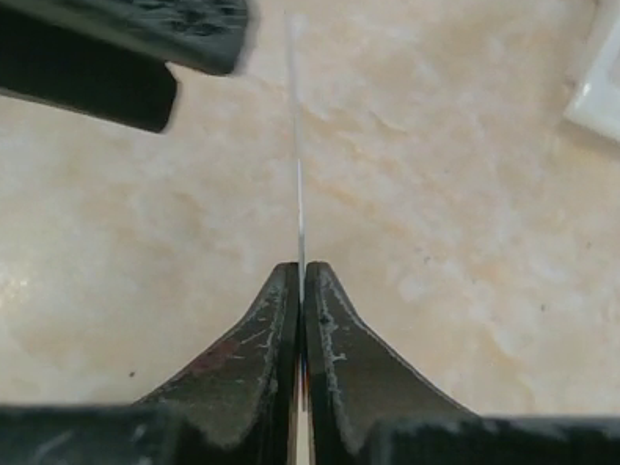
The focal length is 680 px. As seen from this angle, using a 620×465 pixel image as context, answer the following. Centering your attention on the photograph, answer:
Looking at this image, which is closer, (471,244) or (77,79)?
(77,79)

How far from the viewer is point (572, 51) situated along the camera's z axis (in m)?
0.461

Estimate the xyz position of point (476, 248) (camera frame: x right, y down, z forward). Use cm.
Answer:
(9.4, 0.9, 38.2)

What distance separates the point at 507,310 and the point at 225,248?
0.155 meters

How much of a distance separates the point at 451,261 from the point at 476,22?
185mm

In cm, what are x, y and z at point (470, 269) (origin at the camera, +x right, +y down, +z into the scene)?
(8.8, 2.0, 37.6)

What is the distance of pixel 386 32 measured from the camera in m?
0.443

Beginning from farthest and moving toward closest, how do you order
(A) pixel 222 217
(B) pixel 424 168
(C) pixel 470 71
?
1. (C) pixel 470 71
2. (B) pixel 424 168
3. (A) pixel 222 217

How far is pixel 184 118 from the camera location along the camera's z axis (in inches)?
15.34

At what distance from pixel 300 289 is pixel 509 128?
333 mm

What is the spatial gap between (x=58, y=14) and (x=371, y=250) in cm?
28.7

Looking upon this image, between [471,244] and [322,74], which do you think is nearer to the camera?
[471,244]

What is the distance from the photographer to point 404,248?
0.375 meters

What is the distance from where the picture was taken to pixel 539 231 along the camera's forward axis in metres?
0.393

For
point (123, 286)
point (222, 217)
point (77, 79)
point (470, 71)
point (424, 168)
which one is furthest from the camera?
point (470, 71)

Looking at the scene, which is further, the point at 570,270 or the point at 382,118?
the point at 382,118

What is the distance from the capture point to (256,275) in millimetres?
355

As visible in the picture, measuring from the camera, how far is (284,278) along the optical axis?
13.1 centimetres

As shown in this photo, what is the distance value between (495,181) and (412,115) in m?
0.065

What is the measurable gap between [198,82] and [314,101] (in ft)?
0.231

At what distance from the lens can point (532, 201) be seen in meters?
0.401

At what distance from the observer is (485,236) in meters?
0.386

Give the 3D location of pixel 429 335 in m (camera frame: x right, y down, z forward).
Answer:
(0.062, 0.053, 0.356)
